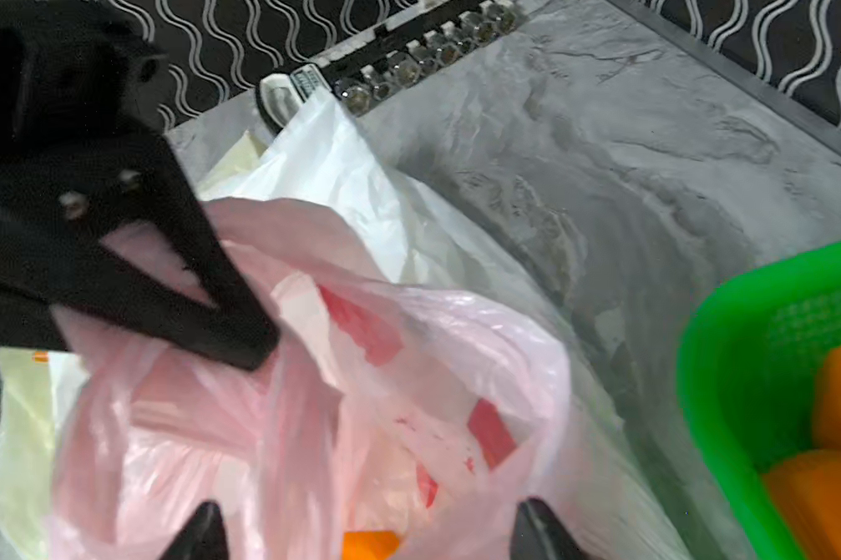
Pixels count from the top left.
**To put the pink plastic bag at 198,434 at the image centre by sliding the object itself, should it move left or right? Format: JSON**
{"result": "right"}

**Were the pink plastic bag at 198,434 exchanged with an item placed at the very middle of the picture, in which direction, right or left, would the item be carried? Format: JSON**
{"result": "left"}

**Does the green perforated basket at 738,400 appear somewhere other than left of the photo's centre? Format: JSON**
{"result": "yes"}

